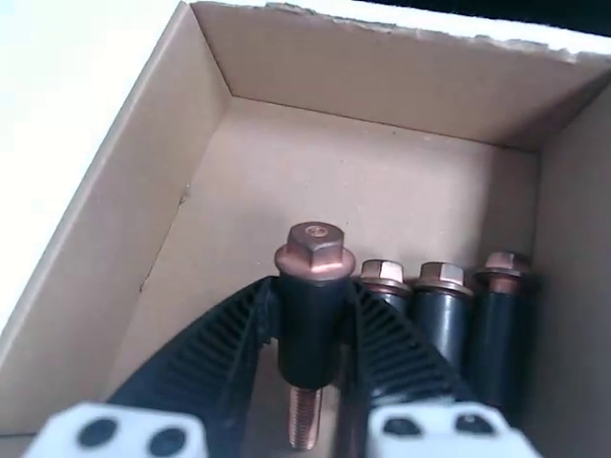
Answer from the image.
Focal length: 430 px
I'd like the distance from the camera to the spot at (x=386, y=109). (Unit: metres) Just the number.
0.181
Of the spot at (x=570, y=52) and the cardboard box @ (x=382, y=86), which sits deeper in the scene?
cardboard box @ (x=382, y=86)
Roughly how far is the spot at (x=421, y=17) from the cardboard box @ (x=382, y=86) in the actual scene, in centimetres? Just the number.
2.9
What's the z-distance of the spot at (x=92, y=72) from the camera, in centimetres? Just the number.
22.1
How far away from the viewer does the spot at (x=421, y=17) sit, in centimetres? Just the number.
14.9
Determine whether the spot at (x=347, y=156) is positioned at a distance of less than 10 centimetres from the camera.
Nope.
